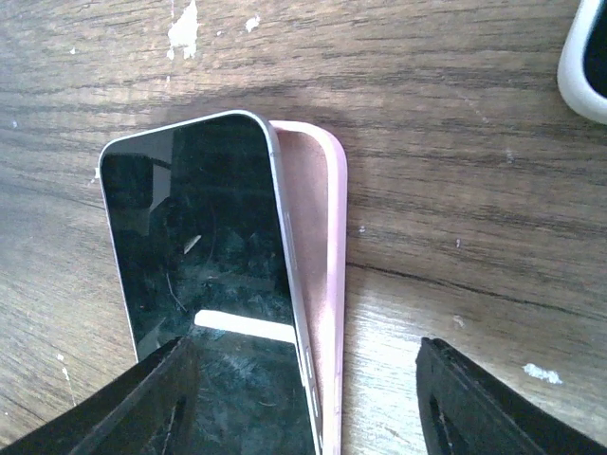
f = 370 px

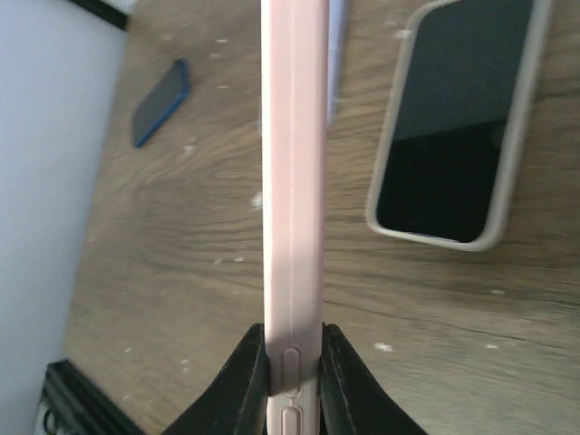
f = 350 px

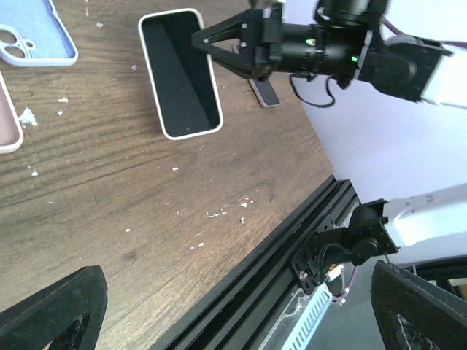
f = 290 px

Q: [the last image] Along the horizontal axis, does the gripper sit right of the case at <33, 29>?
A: Yes
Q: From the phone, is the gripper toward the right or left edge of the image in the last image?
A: right
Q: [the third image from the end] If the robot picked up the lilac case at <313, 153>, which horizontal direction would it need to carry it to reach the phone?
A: left
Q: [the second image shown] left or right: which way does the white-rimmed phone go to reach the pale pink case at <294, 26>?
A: left
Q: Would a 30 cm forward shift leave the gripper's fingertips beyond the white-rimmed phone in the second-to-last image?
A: Yes
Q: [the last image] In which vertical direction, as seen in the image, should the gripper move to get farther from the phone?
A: down
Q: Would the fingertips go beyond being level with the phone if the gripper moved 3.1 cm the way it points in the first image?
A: No
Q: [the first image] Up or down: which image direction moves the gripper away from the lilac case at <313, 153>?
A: down
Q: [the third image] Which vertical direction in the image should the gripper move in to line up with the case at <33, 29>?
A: up
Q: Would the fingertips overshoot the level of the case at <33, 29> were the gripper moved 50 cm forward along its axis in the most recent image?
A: Yes
